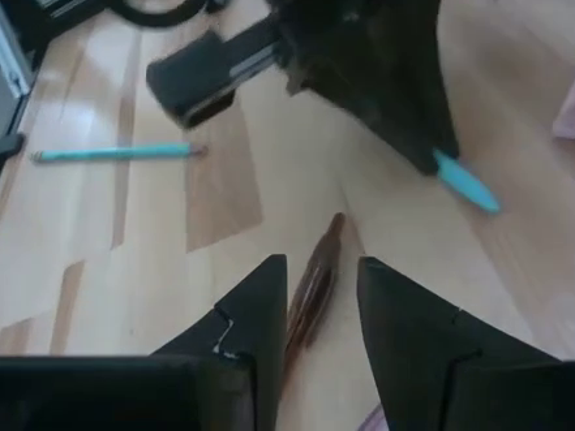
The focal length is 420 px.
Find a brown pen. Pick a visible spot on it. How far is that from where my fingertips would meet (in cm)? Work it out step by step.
Where the fingertips would meet: pixel (324, 271), depth ~ 10.9 cm
Brown pen: pixel (312, 294), depth ~ 18.0 cm
Forward = object depth - fingertip depth = 18.0 - 10.9 = 7.1 cm
Right of the fingertips ~ 0.2 cm
Down from the fingertips ~ 2.2 cm
Distance = sqrt(forward**2 + right**2 + down**2) = sqrt(7.1**2 + 0.2**2 + 2.2**2) = 7.4 cm
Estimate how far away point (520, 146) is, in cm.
18.6
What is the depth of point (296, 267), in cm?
19.6
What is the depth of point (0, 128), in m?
0.426
